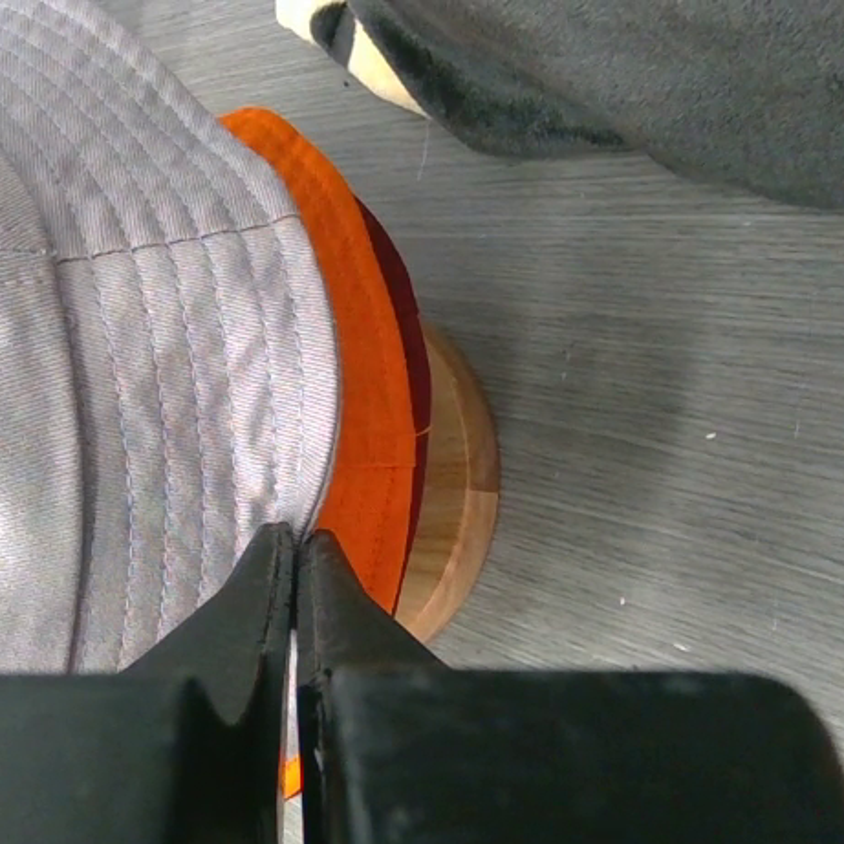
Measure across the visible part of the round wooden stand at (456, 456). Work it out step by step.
Physical size ≈ 9.8 cm
Edges: (440, 630), (466, 360)
Size in the image = sqrt((466 - 440)^2 + (630 - 360)^2) = 271 px
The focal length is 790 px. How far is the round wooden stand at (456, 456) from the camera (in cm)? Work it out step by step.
Distance = focal length * physical size / size in the image = 790 * 9.8 / 271 = 28.6 cm
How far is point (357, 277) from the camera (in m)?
0.18
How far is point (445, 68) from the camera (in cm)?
26.1
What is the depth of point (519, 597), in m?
0.28
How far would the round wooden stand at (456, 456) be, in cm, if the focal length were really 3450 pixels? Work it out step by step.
Distance = focal length * physical size / size in the image = 3450 * 9.8 / 271 = 124.8 cm
